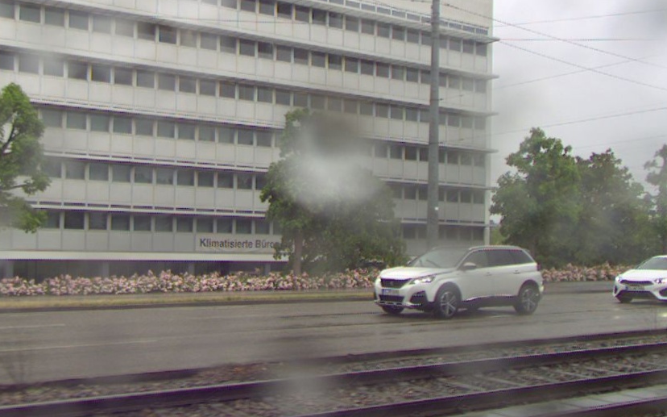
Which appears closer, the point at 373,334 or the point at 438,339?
the point at 438,339

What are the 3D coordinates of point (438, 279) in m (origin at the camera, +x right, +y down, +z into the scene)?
(2.28, 1.56, 18.87)

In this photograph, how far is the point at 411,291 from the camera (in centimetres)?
1887

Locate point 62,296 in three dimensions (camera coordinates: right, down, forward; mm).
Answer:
(-6980, 2191, 19632)

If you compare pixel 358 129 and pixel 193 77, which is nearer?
pixel 193 77

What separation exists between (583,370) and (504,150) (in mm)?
29936

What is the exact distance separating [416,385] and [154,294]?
44.7 feet

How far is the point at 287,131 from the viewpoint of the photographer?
30800 mm

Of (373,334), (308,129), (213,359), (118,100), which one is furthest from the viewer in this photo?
(118,100)

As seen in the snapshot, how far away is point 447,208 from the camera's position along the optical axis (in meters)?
78.2

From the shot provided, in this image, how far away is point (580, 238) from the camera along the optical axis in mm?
63547

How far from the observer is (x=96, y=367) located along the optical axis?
8.56 m

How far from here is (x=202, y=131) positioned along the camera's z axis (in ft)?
199

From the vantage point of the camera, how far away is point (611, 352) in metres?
12.2

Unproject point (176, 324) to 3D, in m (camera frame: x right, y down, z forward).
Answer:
(-2.76, 1.97, 13.78)

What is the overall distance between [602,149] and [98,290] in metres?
52.6

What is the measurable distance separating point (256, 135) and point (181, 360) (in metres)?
55.4

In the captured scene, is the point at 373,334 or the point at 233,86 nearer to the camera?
the point at 373,334

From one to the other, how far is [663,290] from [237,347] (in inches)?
703

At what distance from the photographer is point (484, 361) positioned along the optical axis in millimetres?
10845

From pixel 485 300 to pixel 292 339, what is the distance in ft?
31.9

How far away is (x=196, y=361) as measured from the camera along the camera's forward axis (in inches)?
371

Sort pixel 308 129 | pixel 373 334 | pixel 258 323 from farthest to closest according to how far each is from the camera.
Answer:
pixel 308 129 > pixel 258 323 > pixel 373 334
